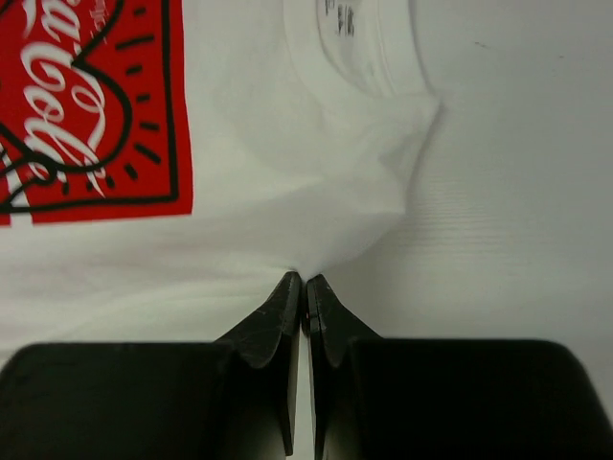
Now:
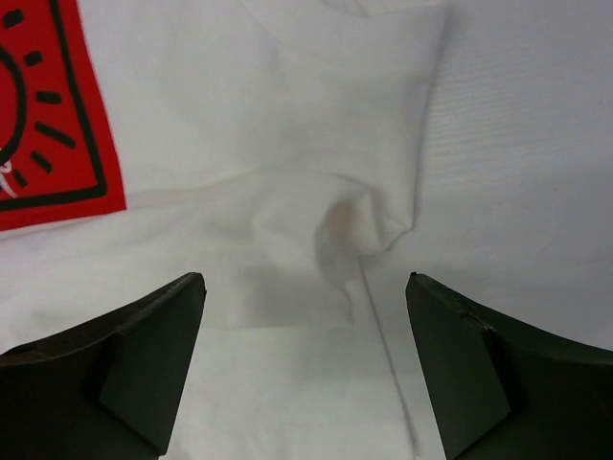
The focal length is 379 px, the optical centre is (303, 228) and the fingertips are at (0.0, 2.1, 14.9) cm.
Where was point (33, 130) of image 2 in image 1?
[130, 148]
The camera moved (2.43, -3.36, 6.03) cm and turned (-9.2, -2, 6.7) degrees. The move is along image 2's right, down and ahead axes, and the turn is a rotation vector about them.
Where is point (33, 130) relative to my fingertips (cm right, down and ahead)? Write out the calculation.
Same point in image 1: (130, 148)
Lens distortion: small
Corrected for the turn = (130, 148) rotated by (9.2, 2, -6.7) degrees = (127, 105)
Shift in x = 127 - 33 = 94 px
Pixels from centre = 127 - 303 = -176 px
Depth = (focal length · move right - pixels from centre · move ahead) / shift = (379 · 2.43 - (-176) · 6.03) / 94 = (920.97 - (-1061.28)) / 94 = 1982.25 / 94 = 21.1 cm
Right of the camera ≈ -15.3 cm
Down from the camera ≈ -5.5 cm
From the fingertips = (right, down, depth) - fingertips = (-15.3, -5.5, 21.1) - (0.0, 2.1, 14.9) = (-15.3, -7.6, 6.2) cm
Would closing now pinch that exact spot? no
